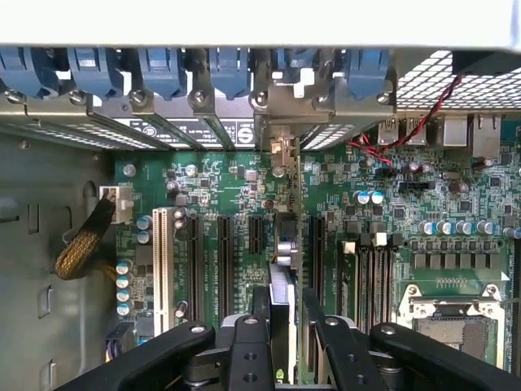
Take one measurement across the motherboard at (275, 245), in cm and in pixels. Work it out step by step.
True span ≈ 27.2 cm
Edge pixels: (117, 245), (514, 245)
Span in the image = 514 - 117 = 397 px
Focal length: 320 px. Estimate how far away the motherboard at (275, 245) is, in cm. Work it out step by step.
Depth = focal length * true span / span in the image = 320 * 27.2 / 397 = 21.9 cm
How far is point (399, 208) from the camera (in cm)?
21.7
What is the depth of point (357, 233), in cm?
21.5
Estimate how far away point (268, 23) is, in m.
0.064
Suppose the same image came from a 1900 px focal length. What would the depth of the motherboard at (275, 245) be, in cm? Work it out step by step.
Depth = focal length * true span / span in the image = 1900 * 27.2 / 397 = 130.2 cm
